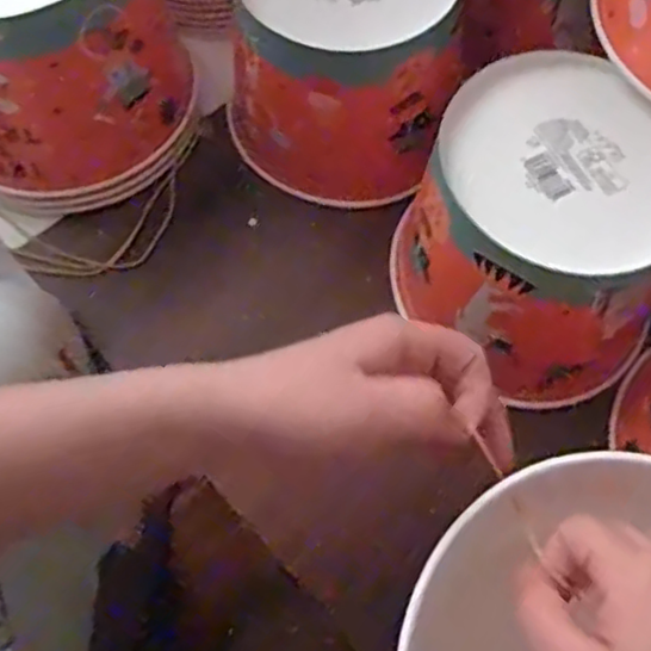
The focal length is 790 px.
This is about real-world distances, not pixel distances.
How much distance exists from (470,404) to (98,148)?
28.4 cm

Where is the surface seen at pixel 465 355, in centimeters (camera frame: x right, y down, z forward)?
(5.8, 1.0, 32.7)

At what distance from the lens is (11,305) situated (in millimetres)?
433

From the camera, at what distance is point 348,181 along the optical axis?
511mm

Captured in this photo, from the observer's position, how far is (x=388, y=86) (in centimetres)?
42.7

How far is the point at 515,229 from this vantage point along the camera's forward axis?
363 mm

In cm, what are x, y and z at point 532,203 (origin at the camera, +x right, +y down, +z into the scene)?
(10.0, -6.0, 37.0)

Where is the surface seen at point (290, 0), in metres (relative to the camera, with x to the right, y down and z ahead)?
(-0.021, -0.184, 0.424)

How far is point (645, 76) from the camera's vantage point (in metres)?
0.377

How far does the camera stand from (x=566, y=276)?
0.357 metres

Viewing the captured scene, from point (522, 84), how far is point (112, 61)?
225 millimetres

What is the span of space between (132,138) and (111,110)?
33 millimetres

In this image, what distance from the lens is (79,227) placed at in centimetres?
52.1

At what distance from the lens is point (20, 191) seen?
1.672 ft

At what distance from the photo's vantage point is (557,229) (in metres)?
0.364

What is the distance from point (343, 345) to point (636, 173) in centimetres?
17.5
